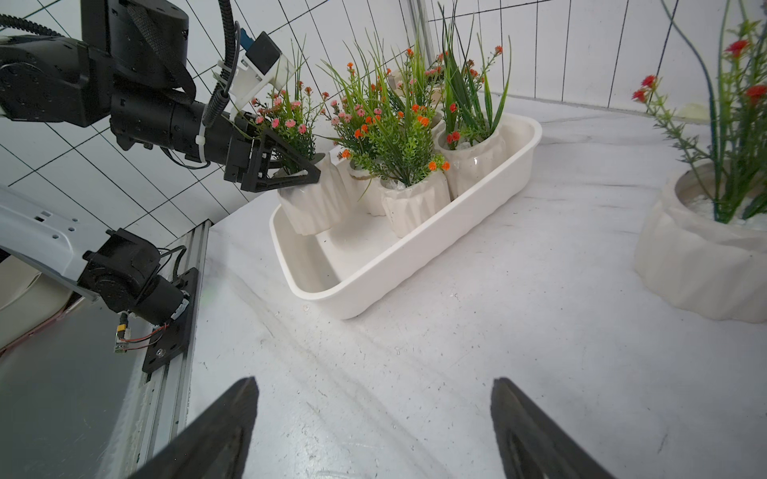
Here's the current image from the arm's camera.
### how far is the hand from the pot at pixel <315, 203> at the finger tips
approx 0.279 metres

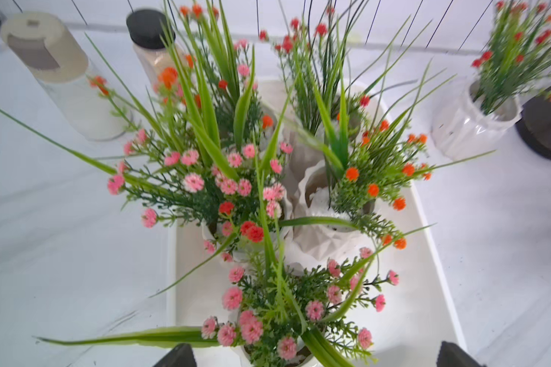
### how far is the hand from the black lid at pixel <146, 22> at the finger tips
approx 0.318 metres

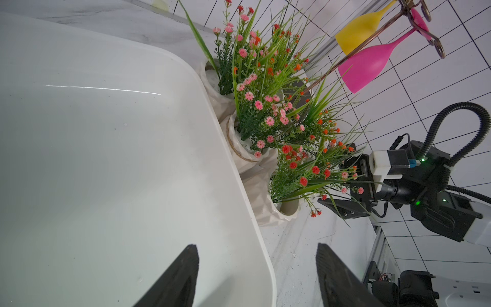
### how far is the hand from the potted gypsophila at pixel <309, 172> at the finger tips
approx 0.138 metres

